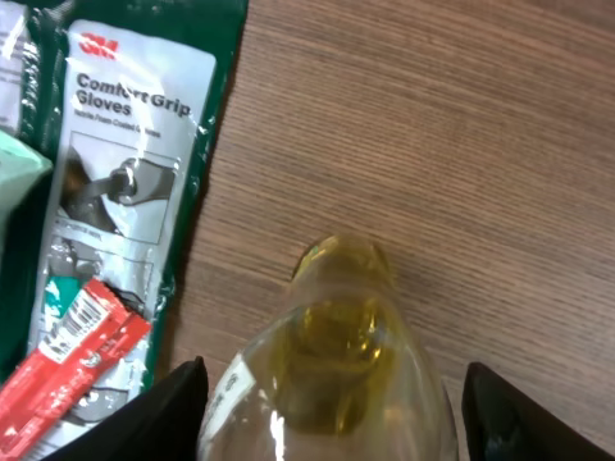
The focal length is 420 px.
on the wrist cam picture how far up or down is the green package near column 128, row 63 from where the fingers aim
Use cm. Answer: 6.3 cm up.
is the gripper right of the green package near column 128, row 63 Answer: Yes.
